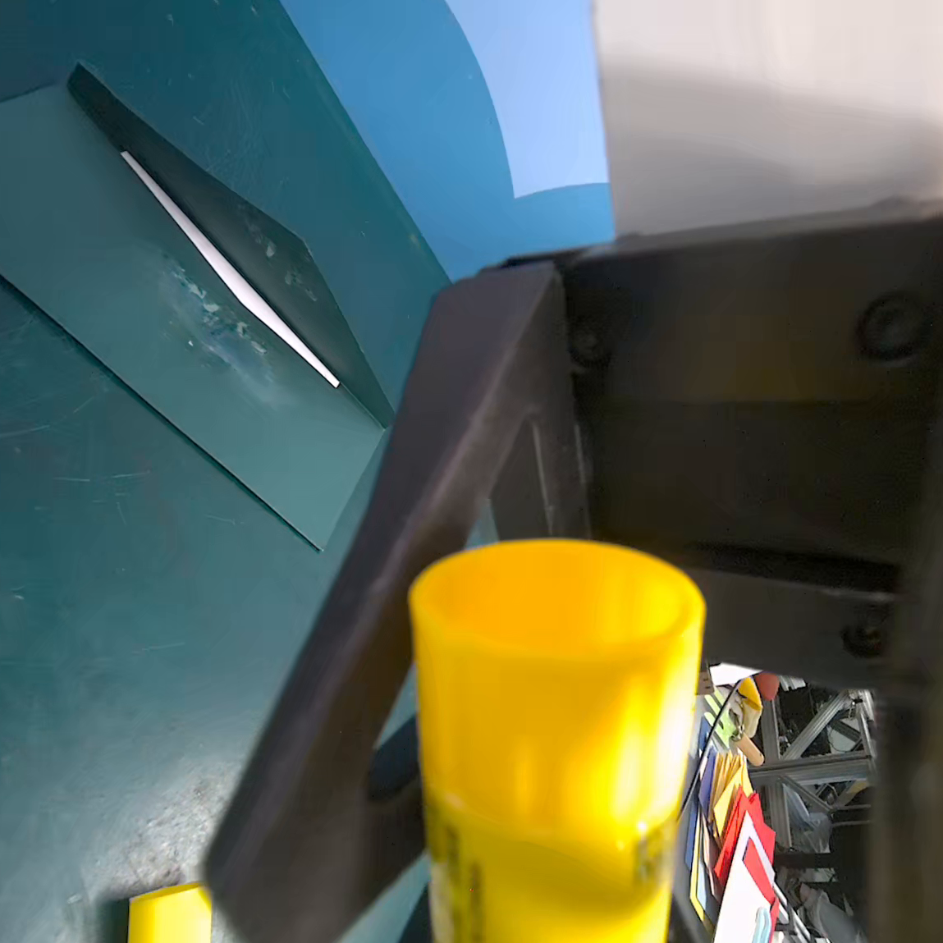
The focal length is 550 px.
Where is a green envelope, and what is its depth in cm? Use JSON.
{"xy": [19, 176], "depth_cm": 24.1}
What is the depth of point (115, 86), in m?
0.292
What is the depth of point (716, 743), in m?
0.726
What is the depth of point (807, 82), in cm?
6.7
